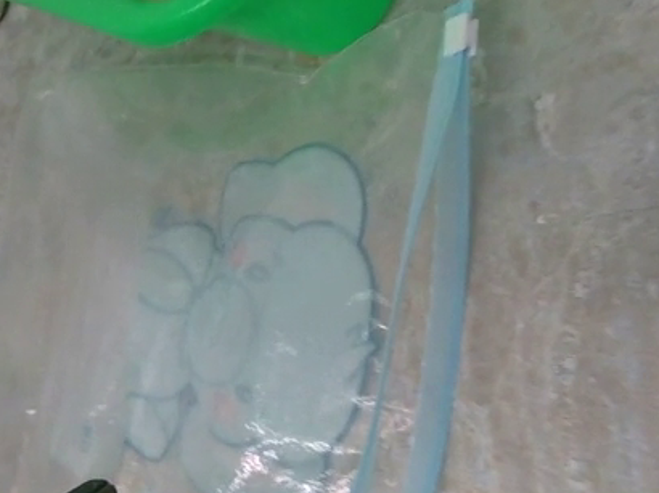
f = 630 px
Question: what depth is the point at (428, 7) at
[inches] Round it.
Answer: roughly 11 inches

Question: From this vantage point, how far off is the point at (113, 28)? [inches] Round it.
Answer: roughly 9 inches

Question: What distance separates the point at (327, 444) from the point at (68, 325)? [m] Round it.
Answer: roughly 0.21 meters

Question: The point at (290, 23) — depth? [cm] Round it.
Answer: roughly 25 centimeters

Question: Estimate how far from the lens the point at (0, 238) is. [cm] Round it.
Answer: roughly 46 centimeters

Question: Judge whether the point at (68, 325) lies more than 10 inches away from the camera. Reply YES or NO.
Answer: YES

